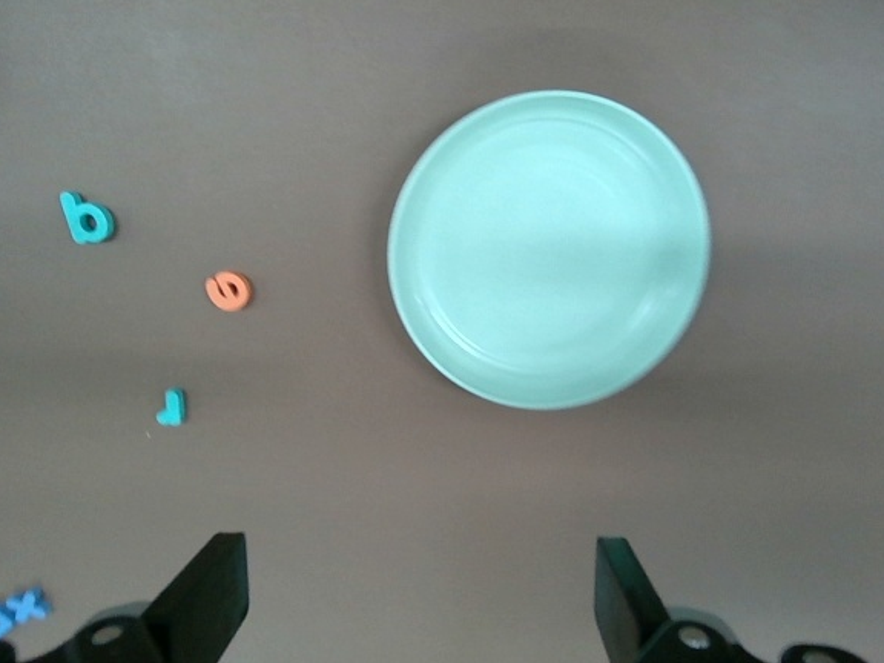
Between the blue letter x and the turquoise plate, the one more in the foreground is the turquoise plate.
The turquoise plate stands twenty-two millimetres high.
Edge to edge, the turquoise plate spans two hundred millimetres.
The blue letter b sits three hundred seventy-nine millimetres from the camera.
